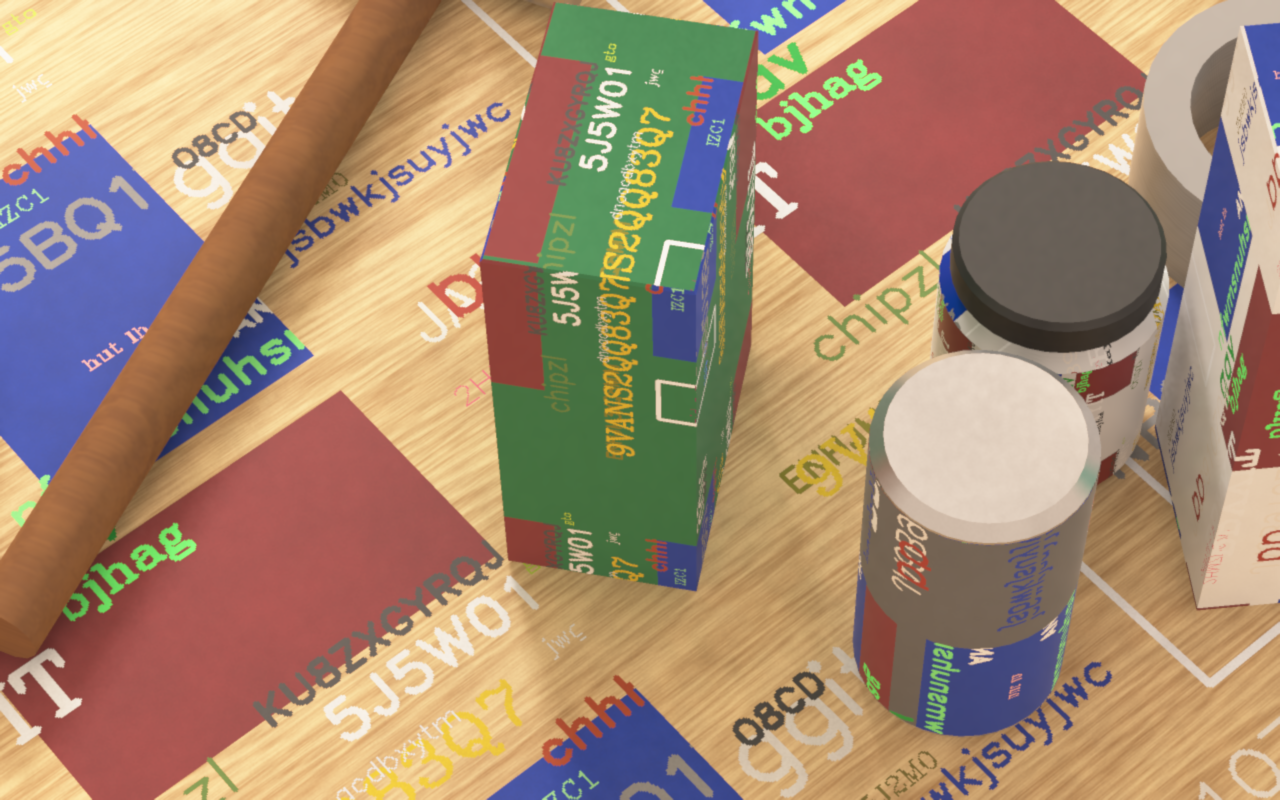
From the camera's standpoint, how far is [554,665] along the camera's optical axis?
1.00 metres

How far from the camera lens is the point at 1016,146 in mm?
1114

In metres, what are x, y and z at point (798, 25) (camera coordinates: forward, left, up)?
(1.147, -0.057, 0.135)

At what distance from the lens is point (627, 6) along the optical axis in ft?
3.78

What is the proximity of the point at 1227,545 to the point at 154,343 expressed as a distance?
35.2 centimetres

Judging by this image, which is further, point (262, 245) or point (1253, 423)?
point (262, 245)

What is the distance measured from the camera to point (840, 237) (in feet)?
3.58

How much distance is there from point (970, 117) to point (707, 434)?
0.21 m

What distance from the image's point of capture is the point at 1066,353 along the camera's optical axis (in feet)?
3.16

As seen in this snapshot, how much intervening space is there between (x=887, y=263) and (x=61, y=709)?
31.6cm

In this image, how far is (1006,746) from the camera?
0.98m

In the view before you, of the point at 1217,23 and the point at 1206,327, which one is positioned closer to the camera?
the point at 1206,327

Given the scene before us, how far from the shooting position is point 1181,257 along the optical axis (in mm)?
1068

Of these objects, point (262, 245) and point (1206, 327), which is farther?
point (262, 245)

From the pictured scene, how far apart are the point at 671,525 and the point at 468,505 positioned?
8.3 centimetres

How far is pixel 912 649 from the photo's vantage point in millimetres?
943

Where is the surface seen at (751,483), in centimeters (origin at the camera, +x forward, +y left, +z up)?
(103.6, -3.6, -2.7)

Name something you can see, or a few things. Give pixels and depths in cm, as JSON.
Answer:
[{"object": "can", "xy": [972, 540], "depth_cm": 88.4}, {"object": "jar", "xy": [1061, 287], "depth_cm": 95.9}]
